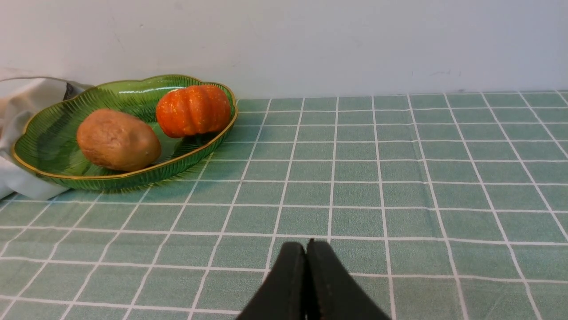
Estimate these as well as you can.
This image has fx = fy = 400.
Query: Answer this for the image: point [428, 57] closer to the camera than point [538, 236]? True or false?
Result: false
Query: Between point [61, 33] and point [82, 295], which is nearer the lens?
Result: point [82, 295]
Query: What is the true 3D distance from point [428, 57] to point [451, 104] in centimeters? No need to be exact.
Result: 7
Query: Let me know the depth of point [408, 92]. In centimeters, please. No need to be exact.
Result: 57
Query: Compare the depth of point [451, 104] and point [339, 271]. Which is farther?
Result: point [451, 104]
